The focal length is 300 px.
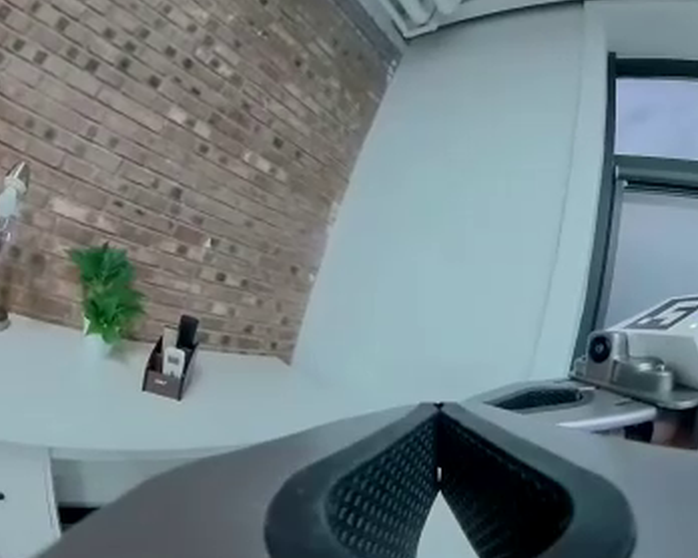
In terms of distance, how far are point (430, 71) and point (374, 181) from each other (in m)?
0.700

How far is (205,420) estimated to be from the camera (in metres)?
0.708

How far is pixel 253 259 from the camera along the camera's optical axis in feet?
4.215

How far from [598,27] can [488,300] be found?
4.278ft

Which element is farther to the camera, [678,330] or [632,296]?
[632,296]

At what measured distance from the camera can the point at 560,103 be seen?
841mm

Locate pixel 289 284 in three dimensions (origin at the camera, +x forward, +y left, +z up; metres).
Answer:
(1.419, 0.268, -0.023)

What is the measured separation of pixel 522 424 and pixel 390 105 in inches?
68.00

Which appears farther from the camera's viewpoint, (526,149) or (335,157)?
(335,157)

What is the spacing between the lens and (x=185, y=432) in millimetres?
628

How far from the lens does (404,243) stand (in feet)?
3.919

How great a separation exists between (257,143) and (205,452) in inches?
41.97

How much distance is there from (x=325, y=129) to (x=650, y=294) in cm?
156.0

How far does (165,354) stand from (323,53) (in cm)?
136.5

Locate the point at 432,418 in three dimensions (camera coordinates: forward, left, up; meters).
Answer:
(0.094, -0.026, -0.047)

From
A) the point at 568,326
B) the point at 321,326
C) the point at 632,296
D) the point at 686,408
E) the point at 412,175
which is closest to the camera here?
the point at 686,408

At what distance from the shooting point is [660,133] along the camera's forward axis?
76.4cm

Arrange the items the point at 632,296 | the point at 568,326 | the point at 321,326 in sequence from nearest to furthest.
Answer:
the point at 568,326, the point at 632,296, the point at 321,326

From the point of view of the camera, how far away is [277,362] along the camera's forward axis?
138.2 cm

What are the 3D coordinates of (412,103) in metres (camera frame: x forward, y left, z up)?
(1.384, -0.283, 0.897)

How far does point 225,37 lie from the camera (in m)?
0.973

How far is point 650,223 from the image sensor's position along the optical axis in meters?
0.777

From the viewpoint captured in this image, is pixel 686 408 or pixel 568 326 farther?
pixel 568 326
